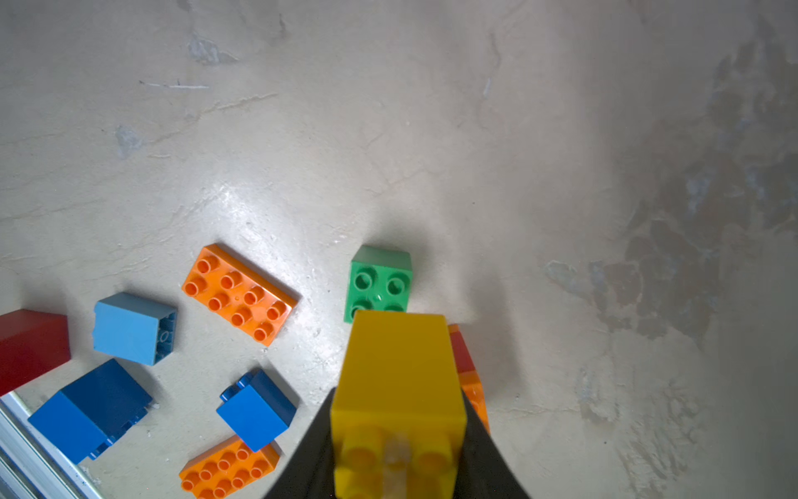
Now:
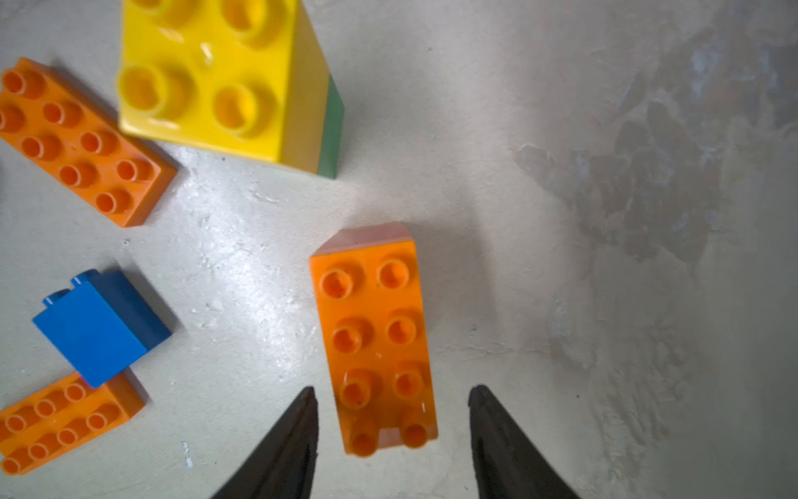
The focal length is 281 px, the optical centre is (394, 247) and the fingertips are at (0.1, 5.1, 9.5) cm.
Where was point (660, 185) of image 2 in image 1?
[665, 281]
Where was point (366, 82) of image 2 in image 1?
[427, 230]
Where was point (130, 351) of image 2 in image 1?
[275, 427]
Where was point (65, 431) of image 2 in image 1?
[236, 479]
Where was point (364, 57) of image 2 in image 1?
[425, 214]
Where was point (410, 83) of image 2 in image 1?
[459, 228]
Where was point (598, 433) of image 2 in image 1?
[624, 471]
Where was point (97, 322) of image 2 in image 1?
[256, 410]
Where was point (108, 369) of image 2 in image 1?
[262, 441]
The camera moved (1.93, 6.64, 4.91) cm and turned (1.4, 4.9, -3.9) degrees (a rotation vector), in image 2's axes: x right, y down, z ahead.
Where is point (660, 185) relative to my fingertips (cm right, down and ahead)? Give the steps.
In image 1: (665, 281)
Lens distortion: small
With the camera's turn undone = (665, 281) rotated by (-1.4, -4.9, 3.9) degrees = (620, 302)
Shift in y = 302 - 185 = 117 px
Pixels from centre = 302 - 247 = 55 px
Depth = (focal length * move down - pixels from centre * move ahead) / shift = (281 * 6.64 - 55 * 4.91) / 117 = (1865.84 - 270.05) / 117 = 1595.79 / 117 = 13.6 cm
Right of the camera ~ 12.9 cm
Down from the camera ~ -2.8 cm
From the fingertips = (right, down, depth) - fingertips = (12.9, -2.8, 13.6) - (0.1, 5.1, 9.5) = (12.8, -7.9, 4.1) cm
Between the fingers? no
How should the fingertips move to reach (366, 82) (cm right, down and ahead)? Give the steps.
In image 1: (427, 230)
Lens distortion: small
With the camera's turn undone = (427, 230) rotated by (-1.4, -4.9, 3.9) degrees = (404, 238)
Shift in y = 238 - 82 = 156 px
Pixels from centre = 238 - 247 = -9 px
Depth = (focal length * move down - pixels from centre * move ahead) / shift = (281 * 6.64 - (-9) * 4.91) / 156 = (1865.84 - (-44.19)) / 156 = 1910.03 / 156 = 12.2 cm
Right of the camera ~ -1.2 cm
Down from the camera ~ -6.7 cm
From the fingertips = (right, down, depth) - fingertips = (-1.2, -6.7, 12.2) - (0.1, 5.1, 9.5) = (-1.3, -11.8, 2.7) cm
Between the fingers? no
